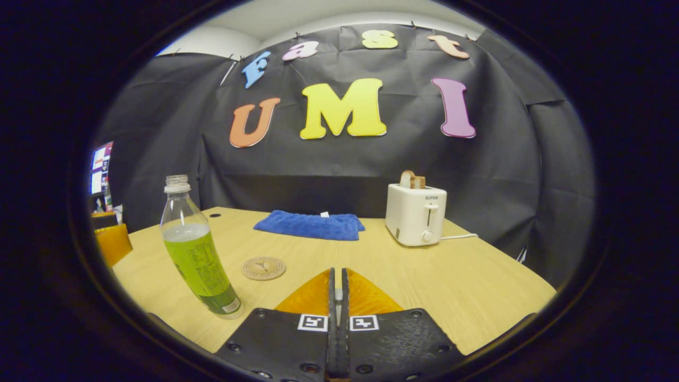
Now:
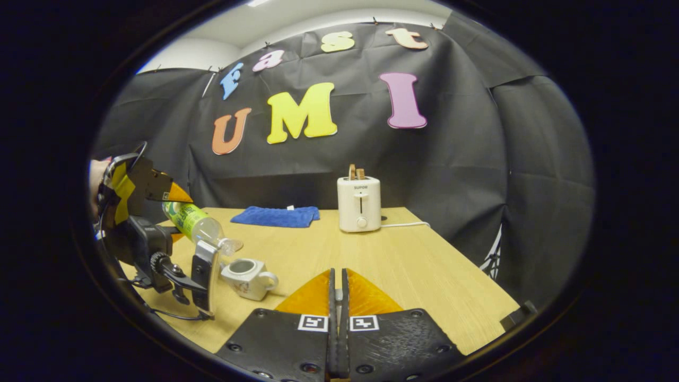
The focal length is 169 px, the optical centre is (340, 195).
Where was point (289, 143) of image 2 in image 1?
[328, 140]
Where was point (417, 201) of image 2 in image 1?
[460, 212]
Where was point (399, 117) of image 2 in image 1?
[452, 125]
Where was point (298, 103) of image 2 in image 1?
[340, 96]
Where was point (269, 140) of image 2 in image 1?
[303, 135]
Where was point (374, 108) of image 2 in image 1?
[426, 112]
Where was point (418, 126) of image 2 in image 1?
[469, 135]
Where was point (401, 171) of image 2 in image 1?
[448, 181]
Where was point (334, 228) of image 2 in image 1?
[390, 242]
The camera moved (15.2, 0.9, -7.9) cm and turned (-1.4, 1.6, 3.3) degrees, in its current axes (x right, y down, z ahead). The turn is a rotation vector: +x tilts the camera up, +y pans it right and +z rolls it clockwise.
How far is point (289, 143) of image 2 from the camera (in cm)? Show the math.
In image 1: (328, 140)
Lens distortion: too large to triangulate
Depth by eye: about 70.7 cm
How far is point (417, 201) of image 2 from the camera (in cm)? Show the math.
In image 1: (460, 212)
Lens distortion: too large to triangulate
Depth by eye: about 65.0 cm
